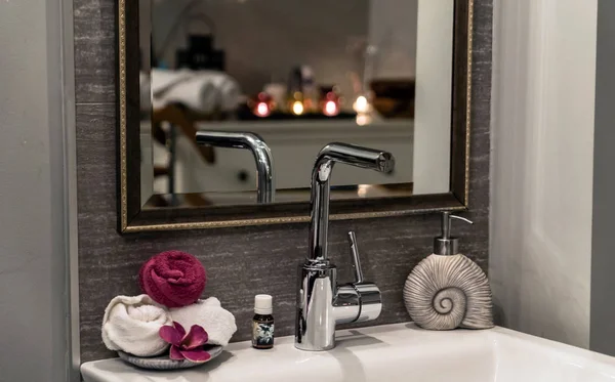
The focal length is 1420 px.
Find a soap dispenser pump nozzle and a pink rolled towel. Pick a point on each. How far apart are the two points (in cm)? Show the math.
Soap dispenser pump nozzle: at (446, 238), depth ≈ 189.6 cm
Pink rolled towel: at (173, 279), depth ≈ 168.9 cm
Gap in the image plane ≈ 34.8 cm
Depth gap = 189.6 - 168.9 = 20.7 cm
Straight-line distance = sqrt(gap in the image plane^2 + depth gap^2) = sqrt(34.8^2 + 20.7^2) = 40.5 cm
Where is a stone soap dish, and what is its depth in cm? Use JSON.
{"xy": [167, 361], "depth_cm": 166.3}
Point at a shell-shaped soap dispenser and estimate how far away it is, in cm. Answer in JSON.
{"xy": [448, 287], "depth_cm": 188.8}
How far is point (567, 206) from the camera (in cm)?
187.8
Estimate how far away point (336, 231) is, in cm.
187.4
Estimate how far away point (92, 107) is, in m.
1.700
